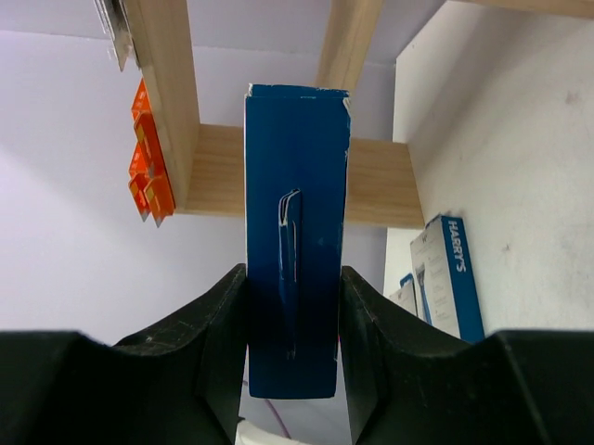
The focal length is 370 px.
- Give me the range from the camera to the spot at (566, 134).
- 13.9 inches.
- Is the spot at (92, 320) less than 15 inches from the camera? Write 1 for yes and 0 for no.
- 0
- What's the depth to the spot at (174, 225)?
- 31.7 inches.
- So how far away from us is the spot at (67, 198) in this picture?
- 30.6 inches.
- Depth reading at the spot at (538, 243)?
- 14.9 inches.
